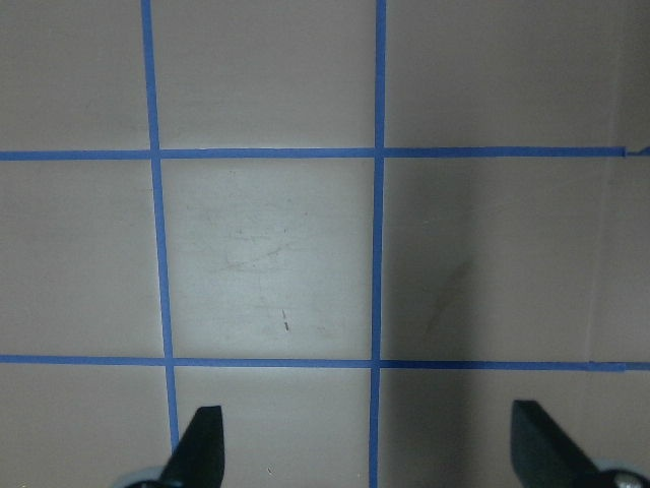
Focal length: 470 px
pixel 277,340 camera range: 539 millimeters
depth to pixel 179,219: 517 millimeters
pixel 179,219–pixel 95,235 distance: 97 millimeters
